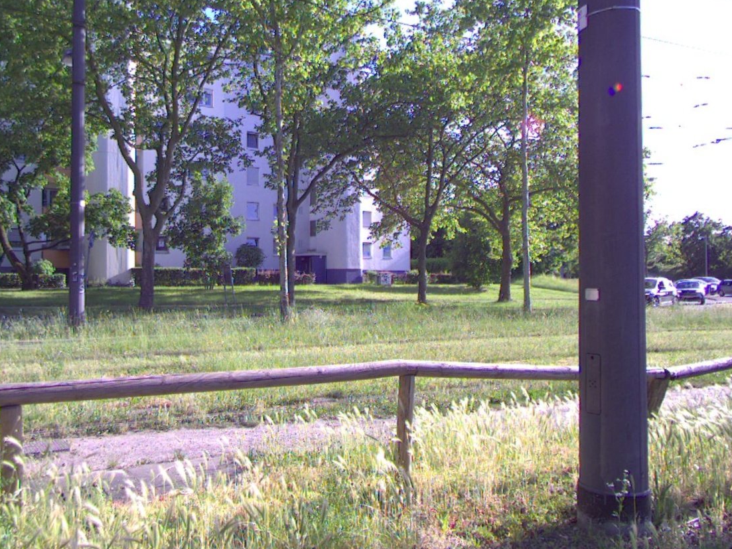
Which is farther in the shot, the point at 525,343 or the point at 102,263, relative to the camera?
the point at 102,263

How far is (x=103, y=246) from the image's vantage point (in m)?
39.5

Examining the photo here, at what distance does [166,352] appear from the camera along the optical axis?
10.3 metres

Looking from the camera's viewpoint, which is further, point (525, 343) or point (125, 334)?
point (525, 343)

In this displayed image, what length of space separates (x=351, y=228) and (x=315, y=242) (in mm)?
3355

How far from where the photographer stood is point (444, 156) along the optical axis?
3377 centimetres

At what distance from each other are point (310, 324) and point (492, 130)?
2876 centimetres

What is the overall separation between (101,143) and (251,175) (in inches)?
590

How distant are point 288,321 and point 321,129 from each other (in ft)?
40.5

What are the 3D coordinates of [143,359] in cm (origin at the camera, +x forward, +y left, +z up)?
(950, 336, -124)

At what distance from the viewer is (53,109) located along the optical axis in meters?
22.1

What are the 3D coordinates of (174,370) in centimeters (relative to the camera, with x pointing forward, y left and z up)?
(864, 261, -127)

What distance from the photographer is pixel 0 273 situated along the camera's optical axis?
3434 centimetres

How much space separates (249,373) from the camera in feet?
27.8

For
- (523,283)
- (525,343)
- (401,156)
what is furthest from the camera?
(401,156)

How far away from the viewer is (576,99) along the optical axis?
3.71 meters

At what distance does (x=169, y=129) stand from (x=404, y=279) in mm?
32177

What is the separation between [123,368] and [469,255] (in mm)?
46427

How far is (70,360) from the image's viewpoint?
360 inches

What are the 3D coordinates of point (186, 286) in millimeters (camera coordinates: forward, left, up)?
(34861, 9865, -649)

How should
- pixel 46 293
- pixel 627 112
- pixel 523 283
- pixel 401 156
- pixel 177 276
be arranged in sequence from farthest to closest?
pixel 177 276 → pixel 401 156 → pixel 46 293 → pixel 523 283 → pixel 627 112

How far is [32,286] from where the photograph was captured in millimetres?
29854

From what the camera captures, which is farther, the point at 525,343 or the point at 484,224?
the point at 484,224
